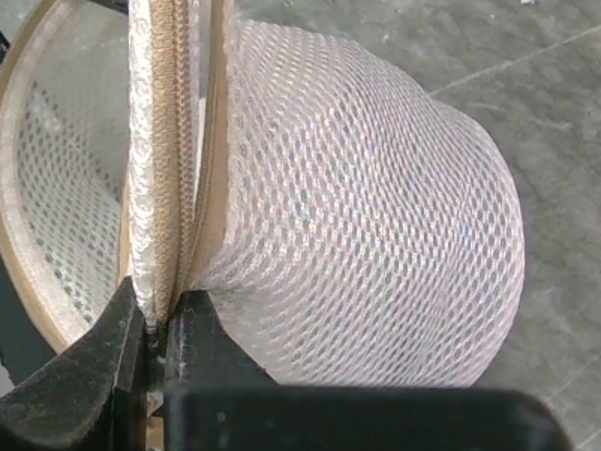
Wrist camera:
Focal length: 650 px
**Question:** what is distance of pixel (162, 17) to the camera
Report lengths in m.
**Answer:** roughly 0.11 meters

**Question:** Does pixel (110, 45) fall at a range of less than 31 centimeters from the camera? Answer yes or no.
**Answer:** yes

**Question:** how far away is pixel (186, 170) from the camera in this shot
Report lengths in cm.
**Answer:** roughly 12 centimeters

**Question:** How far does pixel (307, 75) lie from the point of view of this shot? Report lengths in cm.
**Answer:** roughly 19 centimeters

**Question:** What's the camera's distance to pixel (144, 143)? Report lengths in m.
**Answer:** roughly 0.11 meters

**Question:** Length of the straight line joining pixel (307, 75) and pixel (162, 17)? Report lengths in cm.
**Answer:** roughly 9 centimeters

